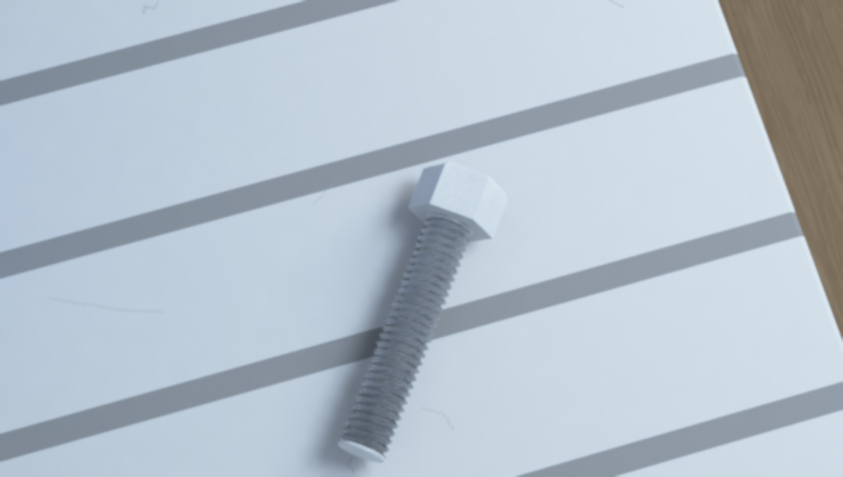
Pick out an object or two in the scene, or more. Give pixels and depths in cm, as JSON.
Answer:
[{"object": "bolt", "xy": [447, 228], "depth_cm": 59.1}]

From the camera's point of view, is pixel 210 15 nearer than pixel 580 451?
No

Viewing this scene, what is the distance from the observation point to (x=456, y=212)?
586 mm

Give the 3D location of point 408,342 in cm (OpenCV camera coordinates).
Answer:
(-0.4, 3.2, 58.1)

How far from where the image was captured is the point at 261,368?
1.957 ft

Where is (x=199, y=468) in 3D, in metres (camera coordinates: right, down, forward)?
(-0.069, 0.072, 0.587)

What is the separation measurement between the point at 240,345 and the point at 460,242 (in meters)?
0.077

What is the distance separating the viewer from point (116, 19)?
630mm

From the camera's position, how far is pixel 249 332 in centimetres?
60.0

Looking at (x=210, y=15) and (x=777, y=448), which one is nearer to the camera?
(x=777, y=448)

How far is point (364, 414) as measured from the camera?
574 mm

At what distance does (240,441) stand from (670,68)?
0.618ft

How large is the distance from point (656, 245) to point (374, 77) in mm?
109

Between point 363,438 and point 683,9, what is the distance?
0.185 meters

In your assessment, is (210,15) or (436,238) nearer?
(436,238)

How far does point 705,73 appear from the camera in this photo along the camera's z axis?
0.627m

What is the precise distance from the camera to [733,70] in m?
0.628

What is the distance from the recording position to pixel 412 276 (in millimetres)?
589
